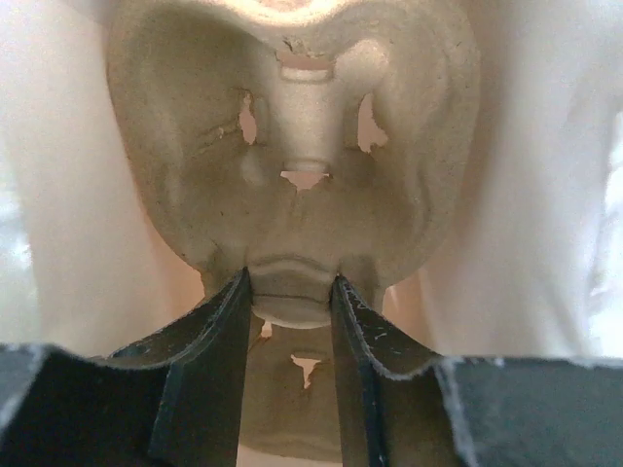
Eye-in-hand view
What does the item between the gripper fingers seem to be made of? Molded paper pulp
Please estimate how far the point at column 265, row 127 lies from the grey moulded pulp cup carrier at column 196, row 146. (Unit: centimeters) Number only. 2.9
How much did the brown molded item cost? The photo can't show what the brown molded item cost.
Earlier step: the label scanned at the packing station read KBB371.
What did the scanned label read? The scanned label read KBB371.
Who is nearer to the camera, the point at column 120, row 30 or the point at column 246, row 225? point at column 120, row 30
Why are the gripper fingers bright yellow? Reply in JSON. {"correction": "The gripper fingers are not bright yellow; they are black."}
